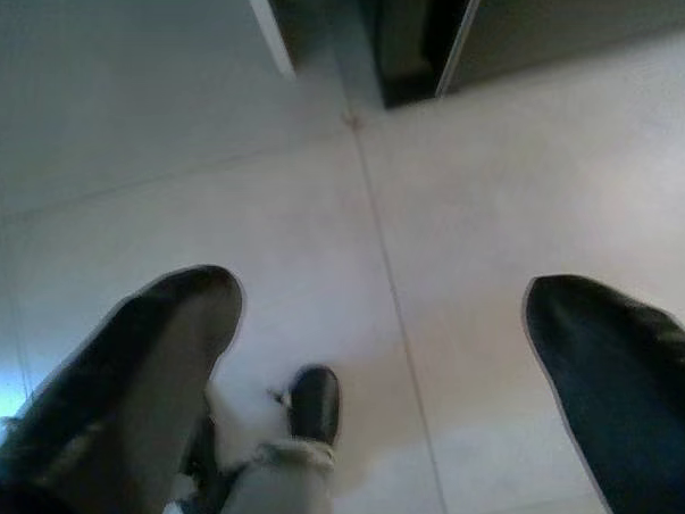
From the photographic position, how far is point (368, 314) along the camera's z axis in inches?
25.65

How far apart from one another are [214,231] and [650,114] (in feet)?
2.12

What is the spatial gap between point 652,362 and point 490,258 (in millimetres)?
594

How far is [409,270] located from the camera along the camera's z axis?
0.65 metres

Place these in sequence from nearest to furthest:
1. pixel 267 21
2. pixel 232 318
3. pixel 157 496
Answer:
pixel 157 496, pixel 232 318, pixel 267 21

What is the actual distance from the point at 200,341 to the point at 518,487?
665mm

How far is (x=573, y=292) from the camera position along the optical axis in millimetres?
88

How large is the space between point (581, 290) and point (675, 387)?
0.03 m

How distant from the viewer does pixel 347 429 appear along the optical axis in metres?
0.65

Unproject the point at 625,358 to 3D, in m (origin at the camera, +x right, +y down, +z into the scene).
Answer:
(0.043, 0.015, 0.070)

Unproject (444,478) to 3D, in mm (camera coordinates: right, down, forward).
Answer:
(139, 301, 629)

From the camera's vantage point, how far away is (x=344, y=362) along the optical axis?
0.65m

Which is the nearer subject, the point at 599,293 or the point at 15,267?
the point at 599,293

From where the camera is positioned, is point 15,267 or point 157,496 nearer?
point 157,496

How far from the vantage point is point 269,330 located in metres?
0.66

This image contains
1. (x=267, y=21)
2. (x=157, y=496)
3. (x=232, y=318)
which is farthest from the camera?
(x=267, y=21)

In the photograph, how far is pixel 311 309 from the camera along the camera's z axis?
65.7 centimetres

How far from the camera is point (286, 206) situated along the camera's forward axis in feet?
2.17

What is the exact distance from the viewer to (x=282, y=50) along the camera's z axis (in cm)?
61.0

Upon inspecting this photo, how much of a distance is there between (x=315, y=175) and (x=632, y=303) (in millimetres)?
601

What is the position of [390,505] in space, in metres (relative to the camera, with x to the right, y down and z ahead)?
(0.066, 0.342, 0.634)

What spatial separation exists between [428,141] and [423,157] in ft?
0.08
